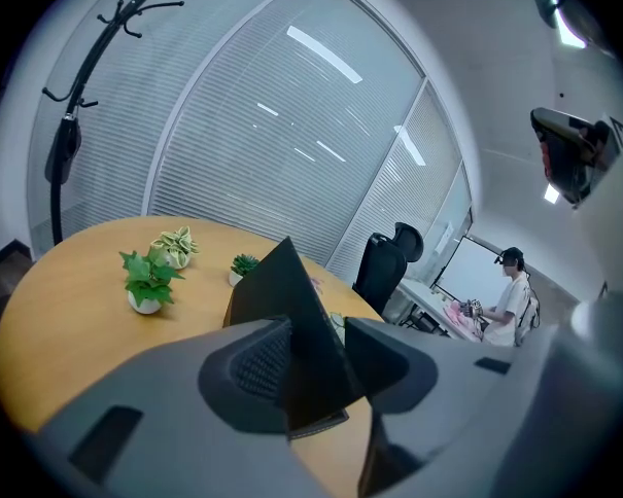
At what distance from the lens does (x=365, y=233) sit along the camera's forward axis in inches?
41.51

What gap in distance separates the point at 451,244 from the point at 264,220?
274.2 centimetres

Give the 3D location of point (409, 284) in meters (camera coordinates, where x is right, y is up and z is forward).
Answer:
(1.003, -0.372, 1.409)

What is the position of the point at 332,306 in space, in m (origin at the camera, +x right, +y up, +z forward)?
(0.067, -0.190, 0.493)

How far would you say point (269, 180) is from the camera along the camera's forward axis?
2.263ft

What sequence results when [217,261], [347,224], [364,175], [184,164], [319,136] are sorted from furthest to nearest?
[347,224]
[364,175]
[319,136]
[184,164]
[217,261]

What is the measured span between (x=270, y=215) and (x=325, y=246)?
1.342 feet

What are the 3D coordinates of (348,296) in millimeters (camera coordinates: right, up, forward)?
(153, -201, 619)

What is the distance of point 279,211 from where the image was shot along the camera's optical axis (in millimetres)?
778

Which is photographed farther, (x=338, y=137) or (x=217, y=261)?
(x=338, y=137)

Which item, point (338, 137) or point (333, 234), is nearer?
point (338, 137)

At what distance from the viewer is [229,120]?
49.3 cm

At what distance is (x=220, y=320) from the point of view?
0.824 feet

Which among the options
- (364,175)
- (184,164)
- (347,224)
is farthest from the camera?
(347,224)

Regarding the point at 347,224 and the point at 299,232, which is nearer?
the point at 299,232

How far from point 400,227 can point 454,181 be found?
1419 millimetres

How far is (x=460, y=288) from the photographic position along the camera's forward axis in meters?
1.662

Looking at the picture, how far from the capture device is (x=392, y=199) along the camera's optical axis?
1.013 m

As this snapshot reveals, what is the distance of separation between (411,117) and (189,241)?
4.609ft

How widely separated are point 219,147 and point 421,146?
134.4 cm

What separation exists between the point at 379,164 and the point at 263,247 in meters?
0.859

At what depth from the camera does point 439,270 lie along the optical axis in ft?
6.491

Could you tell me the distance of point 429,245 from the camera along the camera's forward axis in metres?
1.609
